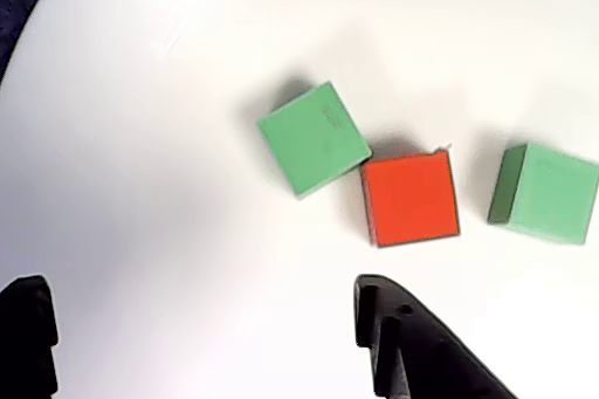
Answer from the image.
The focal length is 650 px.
Prompt: I'm curious how wide the green cube located at [311, 135] is.
Response: Around 2.1 centimeters.

